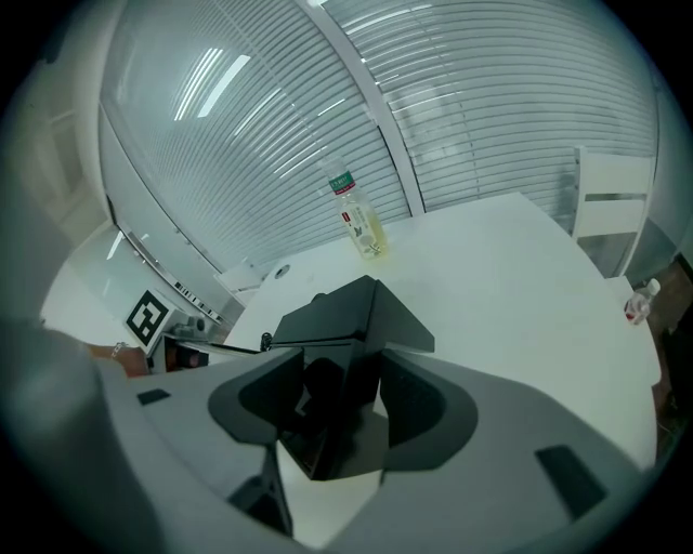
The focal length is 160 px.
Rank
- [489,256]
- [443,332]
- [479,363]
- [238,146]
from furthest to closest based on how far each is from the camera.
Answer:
[238,146] > [489,256] > [443,332] > [479,363]

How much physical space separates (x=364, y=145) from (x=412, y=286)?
1.125 feet

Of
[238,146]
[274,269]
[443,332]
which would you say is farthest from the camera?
[274,269]

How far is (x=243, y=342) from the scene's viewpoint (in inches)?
14.21

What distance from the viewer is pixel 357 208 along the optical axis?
0.887 feet

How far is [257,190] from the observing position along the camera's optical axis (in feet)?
1.529

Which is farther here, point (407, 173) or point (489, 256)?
point (407, 173)

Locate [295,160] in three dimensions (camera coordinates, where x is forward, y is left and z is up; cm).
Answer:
(38.4, 14.2, 31.1)

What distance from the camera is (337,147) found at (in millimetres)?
345

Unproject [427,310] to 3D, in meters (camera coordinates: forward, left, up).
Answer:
(0.214, -0.112, -0.050)

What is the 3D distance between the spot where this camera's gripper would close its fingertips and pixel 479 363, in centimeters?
16.1

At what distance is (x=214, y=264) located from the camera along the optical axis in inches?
32.54

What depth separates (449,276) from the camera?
0.756 ft

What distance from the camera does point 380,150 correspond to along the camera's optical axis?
332 mm

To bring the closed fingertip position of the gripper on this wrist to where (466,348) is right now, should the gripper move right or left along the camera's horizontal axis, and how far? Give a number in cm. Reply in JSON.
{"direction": "right", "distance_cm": 14.4}

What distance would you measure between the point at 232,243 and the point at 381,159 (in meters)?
0.722

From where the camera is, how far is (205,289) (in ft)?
3.748

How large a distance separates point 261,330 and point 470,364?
409mm

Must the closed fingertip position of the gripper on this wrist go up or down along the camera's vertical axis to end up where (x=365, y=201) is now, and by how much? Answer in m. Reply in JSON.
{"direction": "up", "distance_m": 0.181}

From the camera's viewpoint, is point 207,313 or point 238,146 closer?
point 238,146

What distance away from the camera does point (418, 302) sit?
0.229 m

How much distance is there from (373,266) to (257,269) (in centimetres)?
45.4

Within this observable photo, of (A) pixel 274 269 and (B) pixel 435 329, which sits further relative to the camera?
(A) pixel 274 269

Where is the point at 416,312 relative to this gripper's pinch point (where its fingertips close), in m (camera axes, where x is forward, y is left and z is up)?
(0.114, -0.106, -0.001)

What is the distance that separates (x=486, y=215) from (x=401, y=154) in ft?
0.736

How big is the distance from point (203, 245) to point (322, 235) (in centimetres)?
75.4

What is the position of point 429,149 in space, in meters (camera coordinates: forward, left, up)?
(0.297, -0.187, 0.284)
